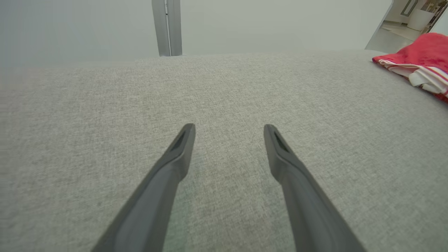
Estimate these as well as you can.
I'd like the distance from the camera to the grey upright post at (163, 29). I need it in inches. That's 19.7 in.
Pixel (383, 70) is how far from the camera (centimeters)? Depth: 31.0 cm.
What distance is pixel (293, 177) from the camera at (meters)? 0.071 m from the camera.
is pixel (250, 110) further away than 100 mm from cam Yes
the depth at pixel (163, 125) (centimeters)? Maybe 14.2 cm.
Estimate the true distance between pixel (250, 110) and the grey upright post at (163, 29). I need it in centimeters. They're about 46.8 cm apart.
